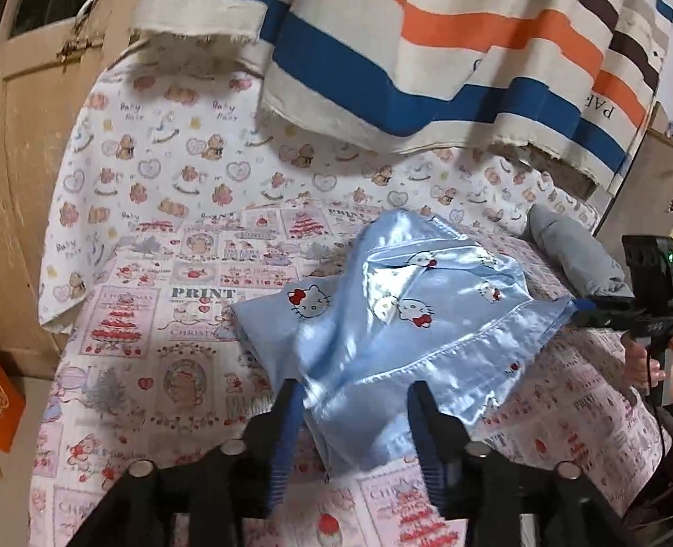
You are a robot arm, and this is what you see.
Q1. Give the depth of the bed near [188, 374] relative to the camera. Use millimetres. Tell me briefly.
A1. Roughly 179 millimetres from the viewpoint.

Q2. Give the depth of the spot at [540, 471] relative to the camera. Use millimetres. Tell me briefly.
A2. Roughly 59 millimetres from the viewpoint.

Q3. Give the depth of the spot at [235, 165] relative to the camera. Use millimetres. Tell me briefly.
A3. Roughly 409 millimetres from the viewpoint.

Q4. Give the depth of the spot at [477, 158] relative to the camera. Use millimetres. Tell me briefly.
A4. Roughly 486 millimetres from the viewpoint.

